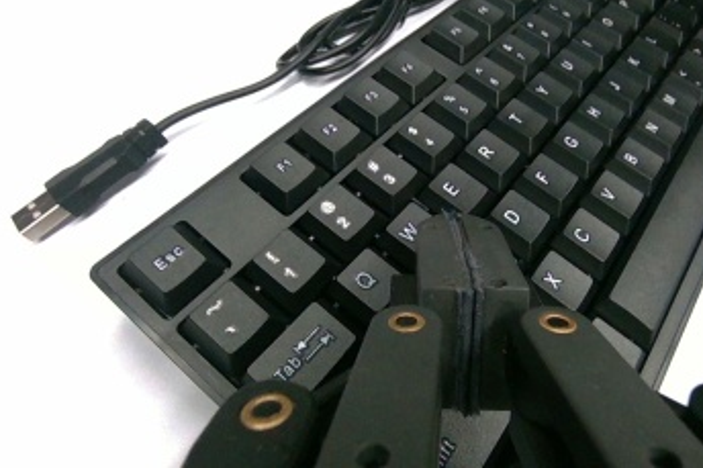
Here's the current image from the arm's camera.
1. Would the USB plug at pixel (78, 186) mostly fit inside a crop of the image's right half?
No.
2. Should the camera pan left to bring the USB plug to the centre of the shot?
Yes.
